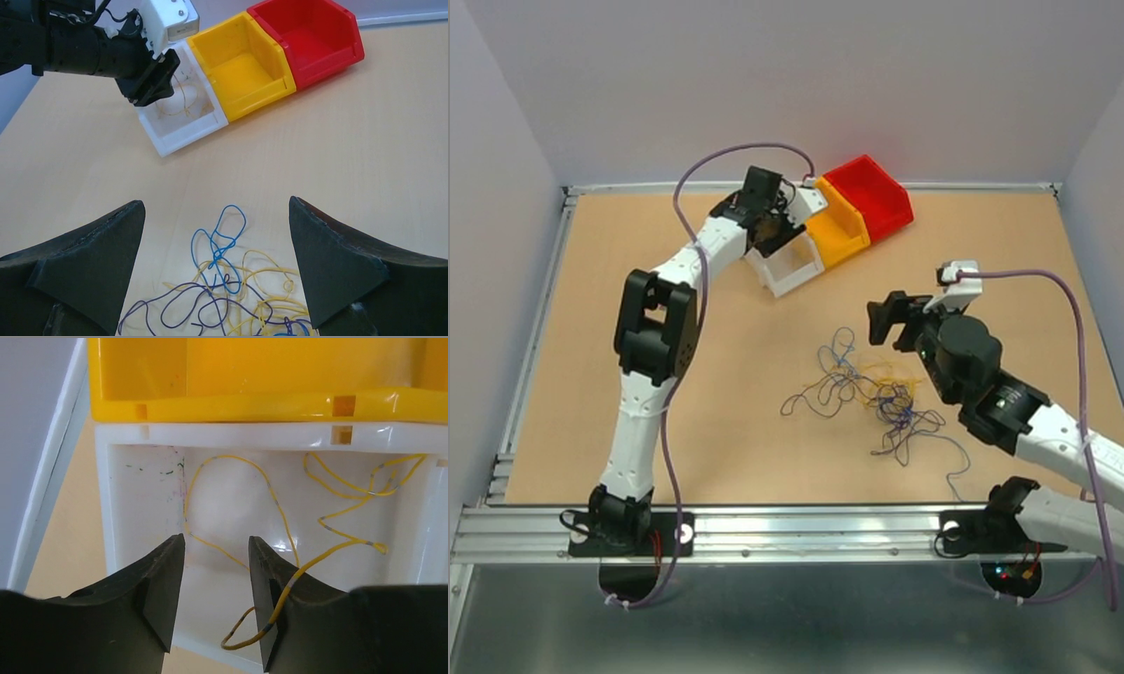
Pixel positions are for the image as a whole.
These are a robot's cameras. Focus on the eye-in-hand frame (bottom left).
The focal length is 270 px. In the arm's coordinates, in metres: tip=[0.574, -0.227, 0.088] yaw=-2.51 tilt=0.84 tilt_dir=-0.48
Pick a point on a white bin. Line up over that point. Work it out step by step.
White bin: at (140, 513)
Going straight down, the gripper lands at: (253, 520)
Gap right in the image ≈ -0.055 m
Gap up in the image ≈ 0.010 m
Image right, in the arm's axes = (cos(yaw), sin(yaw)) = (cos(-2.51), sin(-2.51)) = (-0.807, -0.590)
Image up, in the arm's axes = (-sin(yaw), cos(yaw)) = (0.590, -0.807)
Move = gap right · image right + gap up · image up = -0.055 · (-0.807, -0.590) + 0.010 · (0.590, -0.807) = (0.050, 0.024) m
New position = tip + move = (0.574, -0.227) + (0.050, 0.024) = (0.624, -0.203) m
Distance to move = √(0.050² + 0.024²) = 0.055 m
Lined up before the move (within 0.02 m)? 0.055 ≥ 0.02, so no
